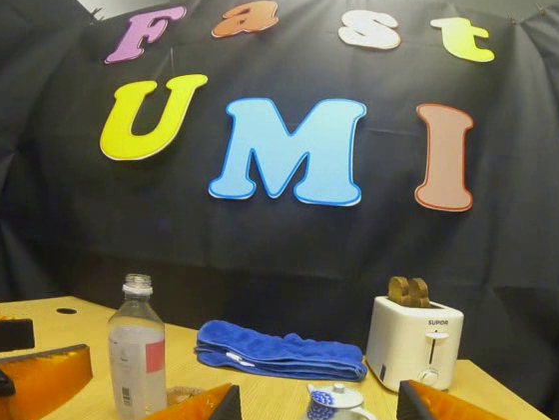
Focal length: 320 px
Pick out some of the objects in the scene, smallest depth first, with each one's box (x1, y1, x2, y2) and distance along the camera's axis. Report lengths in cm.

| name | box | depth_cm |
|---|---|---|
| white toaster | [365, 296, 464, 391] | 46.9 |
| blue towel | [195, 320, 366, 381] | 55.5 |
| yellow letter U | [100, 74, 208, 160] | 69.0 |
| blue letter M | [208, 98, 366, 206] | 70.6 |
| orange letter A | [212, 0, 279, 38] | 76.4 |

